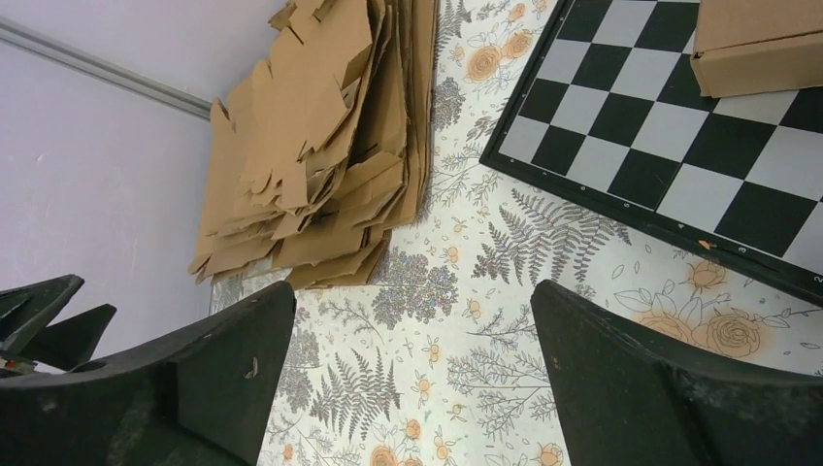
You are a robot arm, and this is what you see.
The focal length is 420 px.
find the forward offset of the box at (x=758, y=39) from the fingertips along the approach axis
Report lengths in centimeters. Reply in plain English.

Looks like 13.4 cm.

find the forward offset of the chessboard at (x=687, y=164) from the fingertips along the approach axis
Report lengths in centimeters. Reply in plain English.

Looks like 13.0 cm.

